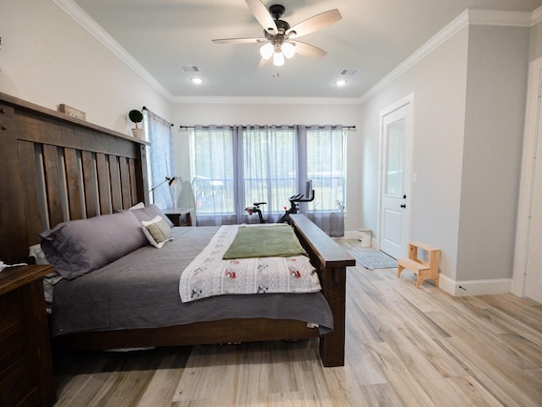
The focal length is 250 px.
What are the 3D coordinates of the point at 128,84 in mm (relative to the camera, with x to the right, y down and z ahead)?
(-1713, -1437, 3074)

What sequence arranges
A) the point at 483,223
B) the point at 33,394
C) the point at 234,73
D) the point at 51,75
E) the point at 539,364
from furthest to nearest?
the point at 234,73, the point at 483,223, the point at 51,75, the point at 539,364, the point at 33,394

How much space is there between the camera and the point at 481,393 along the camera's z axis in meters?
1.33

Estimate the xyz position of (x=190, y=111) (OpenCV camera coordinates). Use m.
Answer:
(-1.44, -1.66, 4.52)

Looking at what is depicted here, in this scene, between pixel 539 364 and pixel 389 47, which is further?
pixel 389 47

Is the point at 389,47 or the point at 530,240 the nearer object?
the point at 530,240

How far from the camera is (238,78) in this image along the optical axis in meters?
3.62

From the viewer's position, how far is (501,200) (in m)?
2.35

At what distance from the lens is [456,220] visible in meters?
2.38

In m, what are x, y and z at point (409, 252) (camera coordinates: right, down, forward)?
(1.74, 0.61, 3.00)

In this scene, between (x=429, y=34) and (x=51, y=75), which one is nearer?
(x=51, y=75)

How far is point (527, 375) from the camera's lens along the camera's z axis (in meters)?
1.43

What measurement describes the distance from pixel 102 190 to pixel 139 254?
33.5 inches

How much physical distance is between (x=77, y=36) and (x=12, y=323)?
2344 mm

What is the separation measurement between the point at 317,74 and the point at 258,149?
1.62m

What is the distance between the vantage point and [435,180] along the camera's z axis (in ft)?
8.76

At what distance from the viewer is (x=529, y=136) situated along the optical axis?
2228 millimetres

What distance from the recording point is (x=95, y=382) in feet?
5.13

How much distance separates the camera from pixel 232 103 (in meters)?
4.52

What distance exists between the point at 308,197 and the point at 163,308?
3041 mm

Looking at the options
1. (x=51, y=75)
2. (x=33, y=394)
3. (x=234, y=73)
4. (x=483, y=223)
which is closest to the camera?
(x=33, y=394)

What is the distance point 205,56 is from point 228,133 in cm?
161

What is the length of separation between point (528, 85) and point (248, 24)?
2.73 meters
